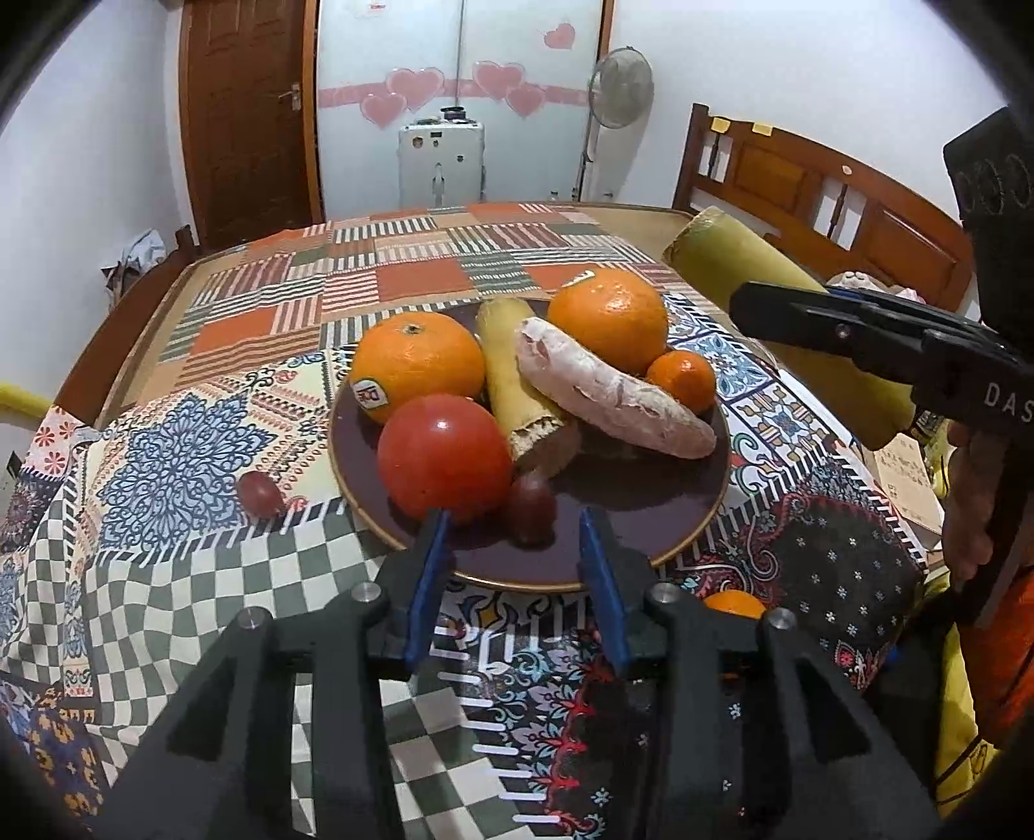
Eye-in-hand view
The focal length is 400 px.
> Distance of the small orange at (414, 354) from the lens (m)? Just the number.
0.160
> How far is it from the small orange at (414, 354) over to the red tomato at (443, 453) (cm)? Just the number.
5.4
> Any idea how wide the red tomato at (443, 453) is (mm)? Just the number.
45
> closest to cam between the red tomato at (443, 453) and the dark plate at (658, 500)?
red tomato
